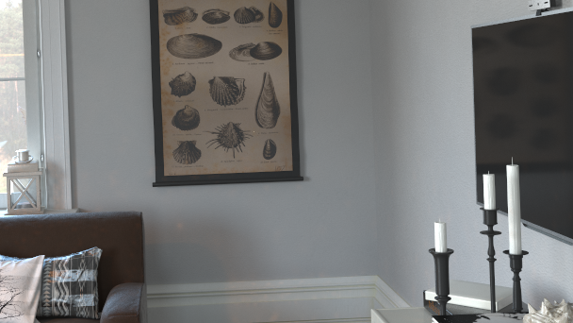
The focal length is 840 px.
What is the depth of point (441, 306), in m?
2.21
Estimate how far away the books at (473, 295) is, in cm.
225.7
